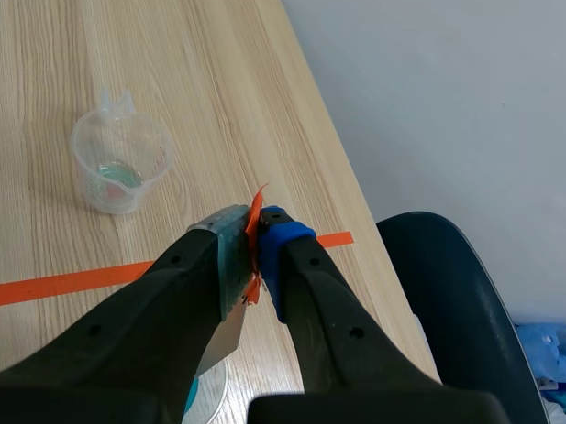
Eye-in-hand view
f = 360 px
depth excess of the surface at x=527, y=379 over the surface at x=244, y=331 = 103 millimetres
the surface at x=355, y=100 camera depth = 1006 millimetres
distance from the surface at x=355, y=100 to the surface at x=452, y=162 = 364 millimetres
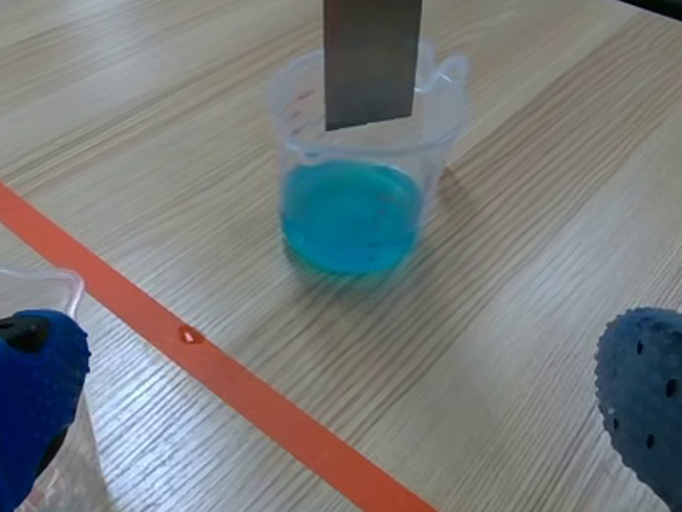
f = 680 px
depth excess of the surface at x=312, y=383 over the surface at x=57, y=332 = 208 millimetres
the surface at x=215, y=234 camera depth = 375 millimetres
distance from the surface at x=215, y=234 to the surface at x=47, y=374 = 281 millimetres
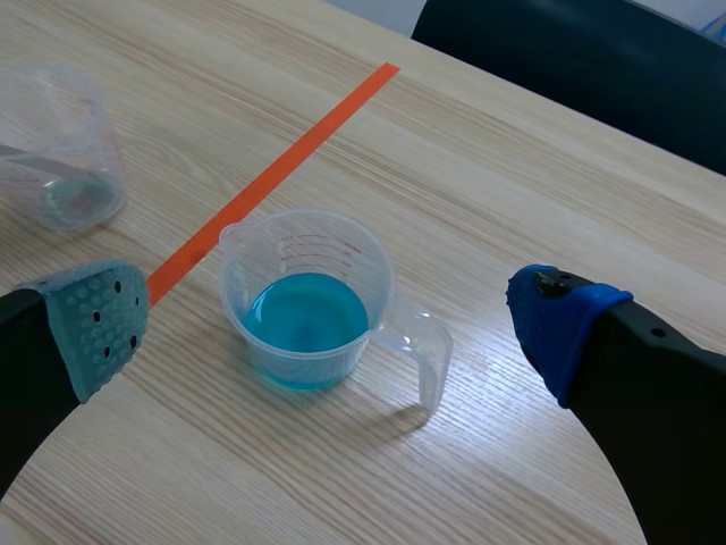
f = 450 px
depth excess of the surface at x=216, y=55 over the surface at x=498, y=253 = 98 millimetres
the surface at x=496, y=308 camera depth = 347 millimetres
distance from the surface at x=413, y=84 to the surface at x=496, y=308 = 278 millimetres
